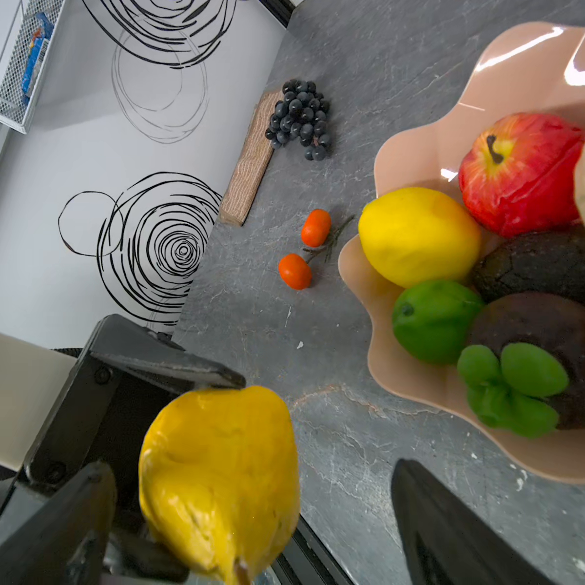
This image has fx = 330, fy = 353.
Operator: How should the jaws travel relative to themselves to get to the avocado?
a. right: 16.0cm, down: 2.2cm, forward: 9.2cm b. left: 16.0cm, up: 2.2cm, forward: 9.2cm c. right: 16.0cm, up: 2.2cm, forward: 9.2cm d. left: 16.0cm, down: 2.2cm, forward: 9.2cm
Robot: c. right: 16.0cm, up: 2.2cm, forward: 9.2cm
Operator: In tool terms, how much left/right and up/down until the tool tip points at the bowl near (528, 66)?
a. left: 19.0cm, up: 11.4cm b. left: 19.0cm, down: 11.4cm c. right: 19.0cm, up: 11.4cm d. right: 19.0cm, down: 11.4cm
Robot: c. right: 19.0cm, up: 11.4cm
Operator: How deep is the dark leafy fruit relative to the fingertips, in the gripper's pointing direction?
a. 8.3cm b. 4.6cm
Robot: b. 4.6cm
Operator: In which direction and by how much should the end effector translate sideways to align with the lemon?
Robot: left: 0.7cm
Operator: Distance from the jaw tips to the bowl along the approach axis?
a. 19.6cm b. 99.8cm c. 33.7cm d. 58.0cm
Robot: a. 19.6cm
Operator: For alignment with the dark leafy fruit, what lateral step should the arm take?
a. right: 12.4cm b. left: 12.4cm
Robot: a. right: 12.4cm
